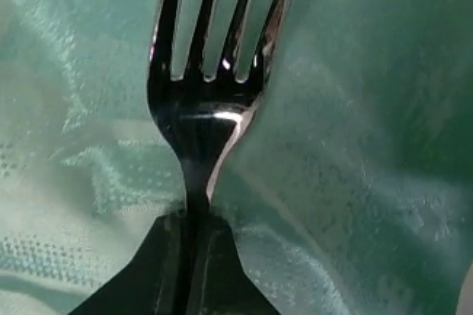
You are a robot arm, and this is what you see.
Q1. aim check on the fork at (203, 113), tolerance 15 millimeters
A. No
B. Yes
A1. A.

